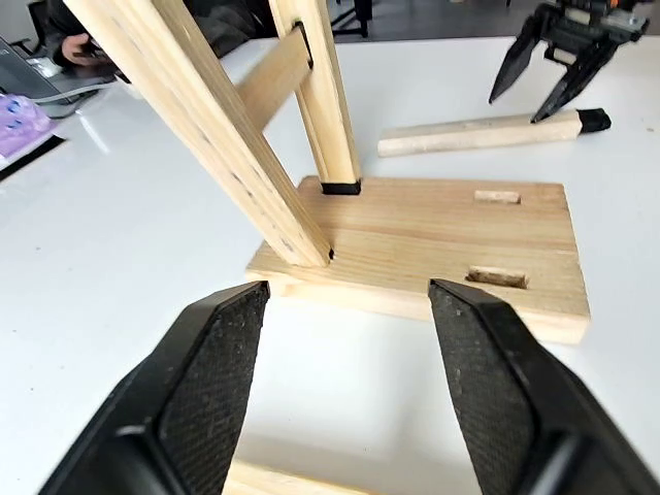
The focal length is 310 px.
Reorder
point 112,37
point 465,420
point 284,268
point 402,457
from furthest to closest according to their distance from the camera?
point 284,268 > point 402,457 > point 112,37 > point 465,420

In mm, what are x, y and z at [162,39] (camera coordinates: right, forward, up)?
(-66, 117, 85)

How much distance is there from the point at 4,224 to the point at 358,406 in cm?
56.5

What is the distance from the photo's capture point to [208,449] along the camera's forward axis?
0.06 metres

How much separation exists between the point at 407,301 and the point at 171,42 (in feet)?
0.61

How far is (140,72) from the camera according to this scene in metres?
0.13

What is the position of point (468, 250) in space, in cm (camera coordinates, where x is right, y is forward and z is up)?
(10.0, 24.1, 1.3)

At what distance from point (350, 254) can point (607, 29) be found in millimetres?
258

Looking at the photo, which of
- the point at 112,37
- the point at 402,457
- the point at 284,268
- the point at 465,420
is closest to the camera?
the point at 465,420

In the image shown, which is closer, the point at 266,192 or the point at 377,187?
the point at 266,192

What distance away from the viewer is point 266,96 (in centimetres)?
18.3

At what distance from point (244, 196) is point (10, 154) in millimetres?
666

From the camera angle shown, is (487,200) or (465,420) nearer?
(465,420)

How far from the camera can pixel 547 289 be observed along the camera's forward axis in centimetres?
20.7

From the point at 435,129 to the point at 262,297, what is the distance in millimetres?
331

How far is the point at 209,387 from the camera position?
0.06m

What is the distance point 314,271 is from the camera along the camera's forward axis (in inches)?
9.48

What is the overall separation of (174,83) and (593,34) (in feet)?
0.99

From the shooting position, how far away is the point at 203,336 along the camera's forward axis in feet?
0.21

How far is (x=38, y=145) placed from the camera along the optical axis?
0.61 meters

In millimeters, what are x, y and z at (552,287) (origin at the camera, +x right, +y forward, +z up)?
(140, 207, -13)

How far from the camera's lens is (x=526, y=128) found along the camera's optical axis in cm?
33.1

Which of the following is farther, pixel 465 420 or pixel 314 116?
pixel 314 116
